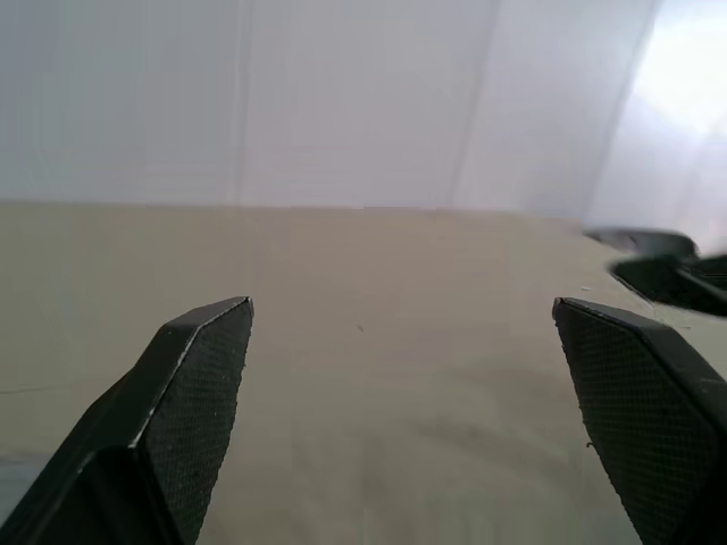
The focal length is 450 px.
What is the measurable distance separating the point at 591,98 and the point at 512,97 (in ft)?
0.580

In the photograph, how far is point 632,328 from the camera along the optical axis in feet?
0.250

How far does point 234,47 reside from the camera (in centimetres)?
51.8

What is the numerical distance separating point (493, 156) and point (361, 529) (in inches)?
28.46

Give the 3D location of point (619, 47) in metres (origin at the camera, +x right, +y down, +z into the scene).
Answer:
(0.470, -0.420, 0.797)

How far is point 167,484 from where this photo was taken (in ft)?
0.204

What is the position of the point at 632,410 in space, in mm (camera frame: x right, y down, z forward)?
(45, 23, 74)

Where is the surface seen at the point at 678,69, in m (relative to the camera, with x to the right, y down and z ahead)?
(0.632, -0.413, 0.871)

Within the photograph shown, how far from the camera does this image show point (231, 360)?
90 millimetres

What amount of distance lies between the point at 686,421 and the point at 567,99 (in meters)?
0.877

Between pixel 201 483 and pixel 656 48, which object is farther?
pixel 656 48

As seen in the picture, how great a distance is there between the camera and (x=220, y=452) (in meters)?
0.083

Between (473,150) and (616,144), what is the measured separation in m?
0.342

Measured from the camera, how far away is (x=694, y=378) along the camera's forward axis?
0.065 meters

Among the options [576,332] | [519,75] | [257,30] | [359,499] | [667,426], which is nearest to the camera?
[667,426]

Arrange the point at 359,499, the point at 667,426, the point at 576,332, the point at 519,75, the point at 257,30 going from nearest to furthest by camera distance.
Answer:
1. the point at 667,426
2. the point at 576,332
3. the point at 359,499
4. the point at 257,30
5. the point at 519,75

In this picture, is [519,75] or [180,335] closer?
[180,335]

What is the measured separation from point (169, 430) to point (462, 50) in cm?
77.7

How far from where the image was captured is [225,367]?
87 millimetres

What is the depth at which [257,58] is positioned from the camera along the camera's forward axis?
1.756 feet

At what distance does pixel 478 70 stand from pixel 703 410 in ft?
2.533

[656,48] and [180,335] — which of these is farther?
[656,48]

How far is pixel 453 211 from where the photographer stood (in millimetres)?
792
